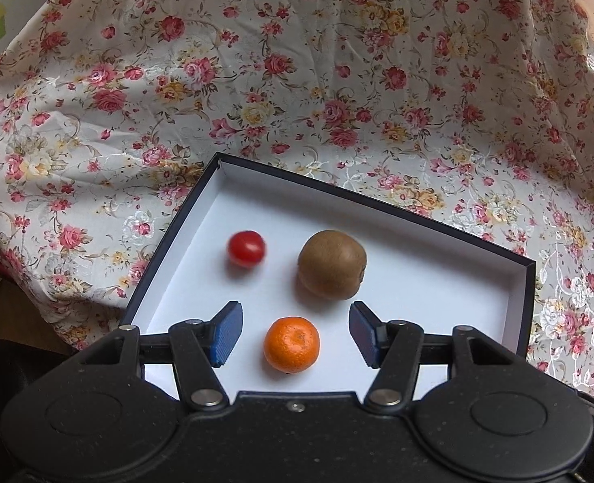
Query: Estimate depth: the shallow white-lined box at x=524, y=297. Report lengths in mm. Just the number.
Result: 207
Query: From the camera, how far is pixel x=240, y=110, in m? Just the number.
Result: 0.264
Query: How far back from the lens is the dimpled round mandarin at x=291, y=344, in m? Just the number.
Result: 0.202
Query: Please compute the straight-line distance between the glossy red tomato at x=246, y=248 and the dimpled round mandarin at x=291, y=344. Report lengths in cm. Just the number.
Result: 8.1
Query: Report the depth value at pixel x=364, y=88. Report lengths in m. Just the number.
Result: 0.268
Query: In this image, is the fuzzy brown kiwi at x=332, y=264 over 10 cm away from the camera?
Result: yes
